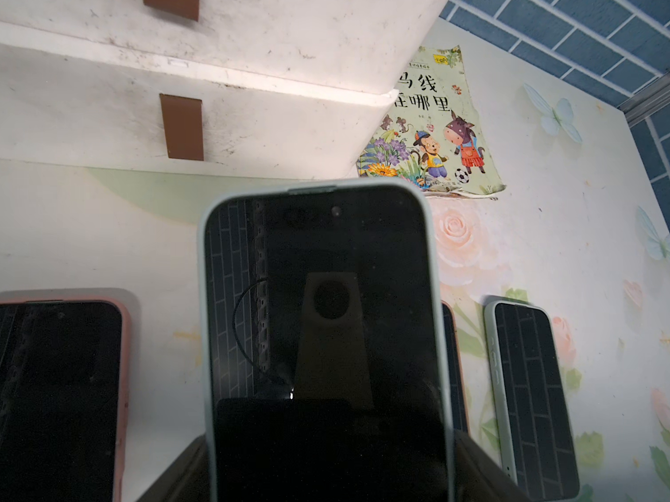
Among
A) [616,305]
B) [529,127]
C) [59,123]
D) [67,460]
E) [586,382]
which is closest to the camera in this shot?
[67,460]

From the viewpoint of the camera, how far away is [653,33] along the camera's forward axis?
0.489m

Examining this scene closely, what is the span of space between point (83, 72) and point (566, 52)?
653 millimetres

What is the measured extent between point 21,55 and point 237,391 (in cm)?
16.3

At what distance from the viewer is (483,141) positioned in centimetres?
35.3

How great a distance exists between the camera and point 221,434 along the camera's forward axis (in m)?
0.078

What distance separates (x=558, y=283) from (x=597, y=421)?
130 millimetres

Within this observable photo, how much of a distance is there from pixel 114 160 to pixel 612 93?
30.79 inches

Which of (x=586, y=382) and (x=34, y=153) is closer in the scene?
(x=34, y=153)

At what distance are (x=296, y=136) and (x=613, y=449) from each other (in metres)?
0.393

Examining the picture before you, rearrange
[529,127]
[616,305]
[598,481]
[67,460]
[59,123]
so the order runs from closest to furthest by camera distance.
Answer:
[67,460] < [59,123] < [598,481] < [616,305] < [529,127]

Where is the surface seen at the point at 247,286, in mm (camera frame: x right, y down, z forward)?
(-26, 10, 85)

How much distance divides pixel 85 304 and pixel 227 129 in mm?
121

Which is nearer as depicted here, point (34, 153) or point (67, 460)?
point (67, 460)

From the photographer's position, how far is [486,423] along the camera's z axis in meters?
0.234

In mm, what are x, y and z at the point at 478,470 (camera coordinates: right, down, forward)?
(36, 52, 72)

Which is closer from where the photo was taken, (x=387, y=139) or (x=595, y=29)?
(x=387, y=139)

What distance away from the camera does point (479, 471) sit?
0.072m

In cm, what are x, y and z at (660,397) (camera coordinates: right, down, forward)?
(37.0, 15.6, 33.4)

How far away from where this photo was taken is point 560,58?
1.699 feet

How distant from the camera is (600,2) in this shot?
17.76 inches

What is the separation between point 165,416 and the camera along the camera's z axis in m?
0.158

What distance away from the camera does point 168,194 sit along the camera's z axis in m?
0.202
